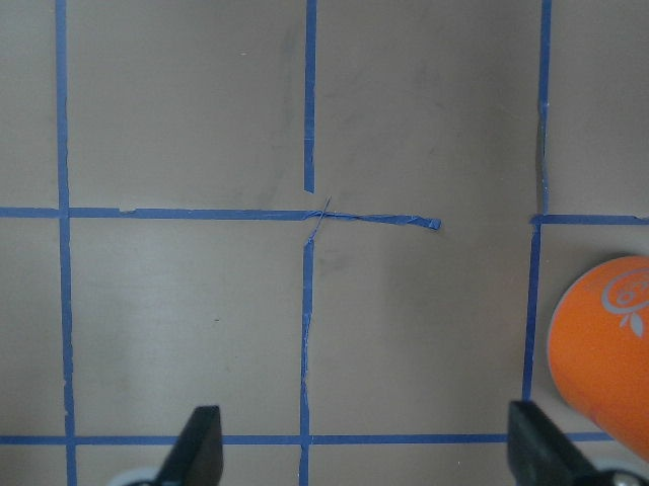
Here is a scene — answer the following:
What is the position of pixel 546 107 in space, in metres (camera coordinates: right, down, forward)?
(0.224, -0.140, 0.479)

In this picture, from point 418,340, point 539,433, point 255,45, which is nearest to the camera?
point 539,433

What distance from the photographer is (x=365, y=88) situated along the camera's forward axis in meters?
0.470

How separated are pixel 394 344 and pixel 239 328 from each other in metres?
0.163

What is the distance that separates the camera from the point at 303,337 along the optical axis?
1.612ft

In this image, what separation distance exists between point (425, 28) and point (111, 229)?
372 millimetres

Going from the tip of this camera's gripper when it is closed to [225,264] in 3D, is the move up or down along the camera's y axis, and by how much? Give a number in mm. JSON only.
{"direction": "up", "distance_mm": 37}

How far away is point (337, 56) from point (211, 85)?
0.127 metres

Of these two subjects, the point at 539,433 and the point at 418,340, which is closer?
the point at 539,433

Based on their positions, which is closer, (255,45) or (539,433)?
(539,433)

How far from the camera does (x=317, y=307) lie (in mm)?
489

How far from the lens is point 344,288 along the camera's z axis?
488 mm

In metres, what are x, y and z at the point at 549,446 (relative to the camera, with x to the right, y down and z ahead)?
(0.057, 0.051, 0.119)

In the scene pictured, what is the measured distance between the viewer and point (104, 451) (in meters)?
0.494

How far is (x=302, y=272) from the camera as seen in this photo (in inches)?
19.10

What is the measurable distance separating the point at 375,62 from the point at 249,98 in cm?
13.0

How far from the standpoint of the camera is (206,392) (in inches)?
19.39

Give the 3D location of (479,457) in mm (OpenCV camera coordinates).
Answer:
(167, 232, 511)

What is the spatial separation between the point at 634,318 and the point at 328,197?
290 millimetres

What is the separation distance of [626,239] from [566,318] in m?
0.116

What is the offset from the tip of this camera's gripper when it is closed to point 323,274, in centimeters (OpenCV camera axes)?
(-1.4, -2.6, 32.6)

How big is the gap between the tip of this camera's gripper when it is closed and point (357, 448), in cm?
38.1

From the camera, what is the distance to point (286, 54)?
0.464m

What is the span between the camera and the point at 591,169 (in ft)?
1.597

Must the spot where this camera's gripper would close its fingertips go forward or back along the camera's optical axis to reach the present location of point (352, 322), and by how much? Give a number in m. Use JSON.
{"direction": "forward", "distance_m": 0.331}

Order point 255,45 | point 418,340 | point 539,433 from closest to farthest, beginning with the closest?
point 539,433 < point 255,45 < point 418,340
